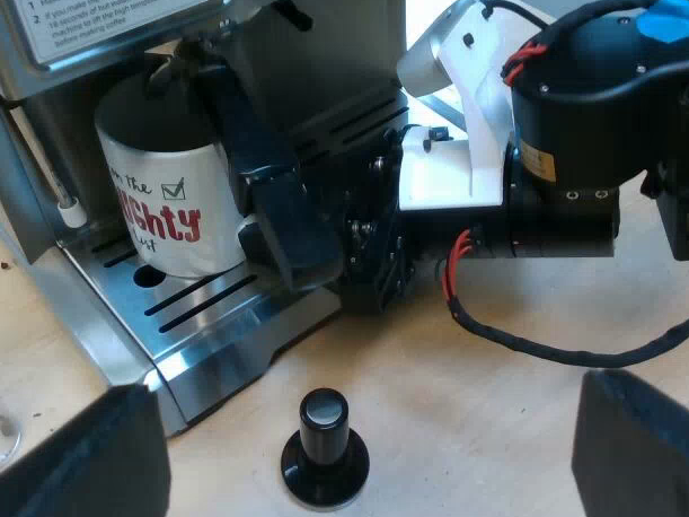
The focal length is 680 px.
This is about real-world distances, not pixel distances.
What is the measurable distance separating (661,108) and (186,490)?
302mm

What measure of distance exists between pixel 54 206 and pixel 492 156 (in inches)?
9.88

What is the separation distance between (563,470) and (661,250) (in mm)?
206

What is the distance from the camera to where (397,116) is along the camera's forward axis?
20.31 inches

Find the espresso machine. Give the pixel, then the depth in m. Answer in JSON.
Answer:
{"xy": [95, 23], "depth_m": 0.241}

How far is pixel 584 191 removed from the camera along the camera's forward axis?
0.310 m

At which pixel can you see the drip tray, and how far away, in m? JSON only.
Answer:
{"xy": [208, 315], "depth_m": 0.388}

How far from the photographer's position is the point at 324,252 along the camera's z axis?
0.239 metres

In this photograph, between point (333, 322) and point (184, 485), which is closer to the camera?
point (184, 485)

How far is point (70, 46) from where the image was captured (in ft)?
0.787

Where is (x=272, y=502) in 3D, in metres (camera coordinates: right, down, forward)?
(-0.040, 0.134, 0.374)

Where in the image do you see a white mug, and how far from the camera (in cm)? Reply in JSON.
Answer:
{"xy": [168, 202], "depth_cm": 35.8}

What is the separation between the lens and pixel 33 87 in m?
0.240

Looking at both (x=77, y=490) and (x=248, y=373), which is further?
(x=248, y=373)

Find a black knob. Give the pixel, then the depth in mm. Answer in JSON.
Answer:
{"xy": [325, 448], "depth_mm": 346}

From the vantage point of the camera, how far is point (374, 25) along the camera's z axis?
1.622ft

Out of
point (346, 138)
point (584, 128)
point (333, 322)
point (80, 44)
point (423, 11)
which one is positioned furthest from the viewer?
point (423, 11)

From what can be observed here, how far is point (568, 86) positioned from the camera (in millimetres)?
279

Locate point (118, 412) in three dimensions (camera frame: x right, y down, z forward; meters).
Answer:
(-0.034, 0.023, 0.102)

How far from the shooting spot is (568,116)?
0.281 m
